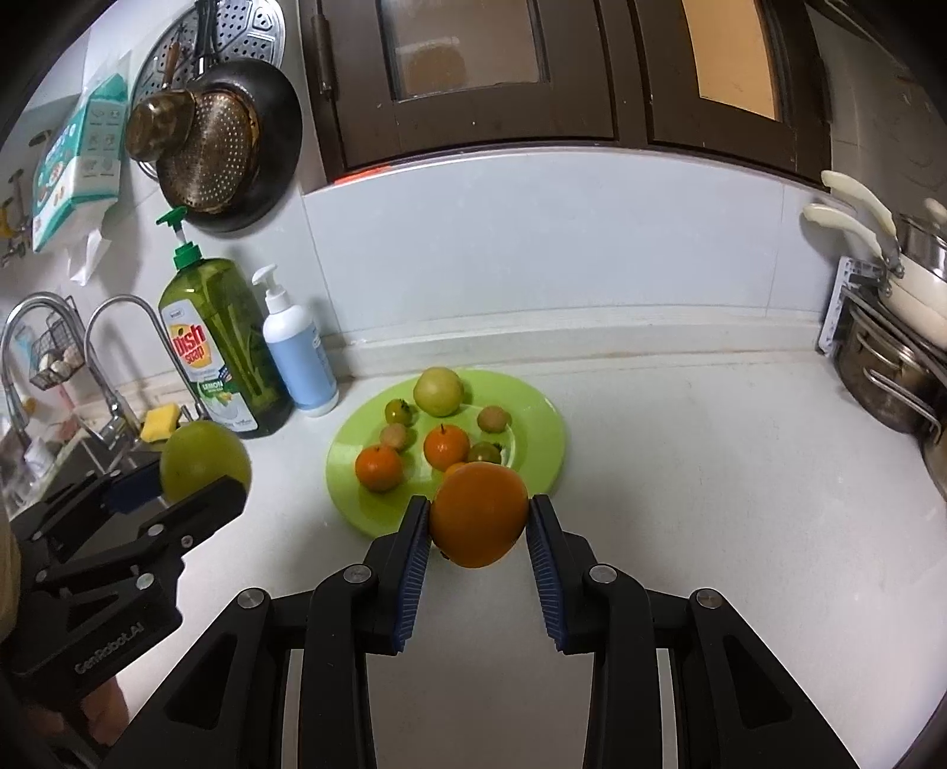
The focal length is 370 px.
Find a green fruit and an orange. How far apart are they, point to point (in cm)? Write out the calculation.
Green fruit: at (438, 391), depth ≈ 35.3 cm
Orange: at (481, 503), depth ≈ 10.6 cm
Offset across the image ≈ 5.9 cm
Depth offset = 35.3 − 10.6 = 24.7 cm
Straight-line distance = √(offset across the image² + depth offset²) = √(5.9² + 24.7²) = 25.4 cm
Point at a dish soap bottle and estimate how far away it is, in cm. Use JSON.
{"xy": [290, 332], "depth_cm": 34.5}
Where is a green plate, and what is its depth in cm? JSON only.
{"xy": [534, 439], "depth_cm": 32.3}
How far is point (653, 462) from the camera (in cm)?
29.9
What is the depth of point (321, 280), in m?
0.40
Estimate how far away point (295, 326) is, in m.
0.35
